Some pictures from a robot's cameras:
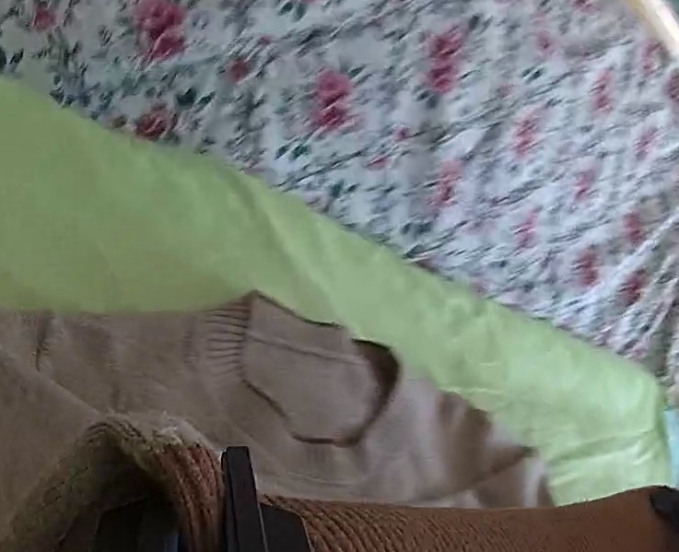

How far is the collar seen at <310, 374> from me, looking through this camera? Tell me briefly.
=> 38.2cm, roughly.
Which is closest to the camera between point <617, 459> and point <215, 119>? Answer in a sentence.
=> That's point <215, 119>.
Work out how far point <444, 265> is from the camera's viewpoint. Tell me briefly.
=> Close to 59.9cm.
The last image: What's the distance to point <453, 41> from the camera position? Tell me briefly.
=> About 44.9cm from the camera.
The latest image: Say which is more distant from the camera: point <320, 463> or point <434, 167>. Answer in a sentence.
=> Point <434, 167> is further away.
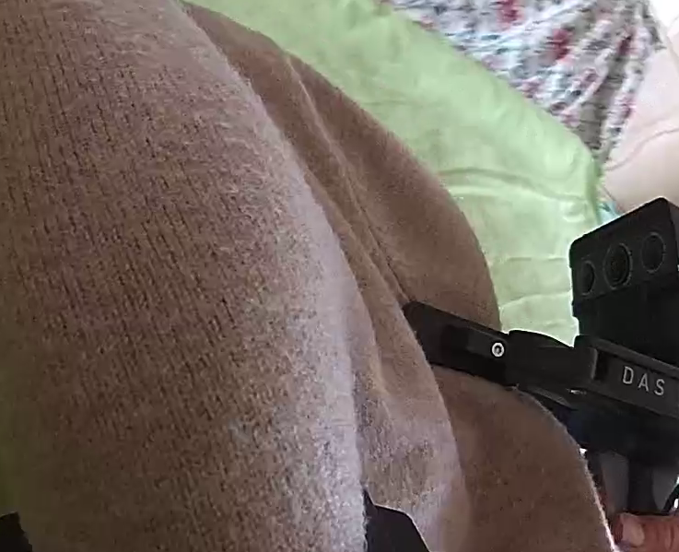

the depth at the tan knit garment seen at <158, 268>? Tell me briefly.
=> Roughly 7.8cm.
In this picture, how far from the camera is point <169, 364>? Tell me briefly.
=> 7.5cm, roughly.
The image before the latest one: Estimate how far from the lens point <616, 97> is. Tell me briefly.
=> 61.9cm or so.
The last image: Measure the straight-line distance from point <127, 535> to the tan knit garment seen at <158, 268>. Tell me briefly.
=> About 3.8cm.
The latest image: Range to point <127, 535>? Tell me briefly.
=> About 6.8cm.
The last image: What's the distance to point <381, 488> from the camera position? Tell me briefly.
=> Estimated at 12.5cm.
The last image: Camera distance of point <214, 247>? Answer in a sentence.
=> It's roughly 8.2cm from the lens.
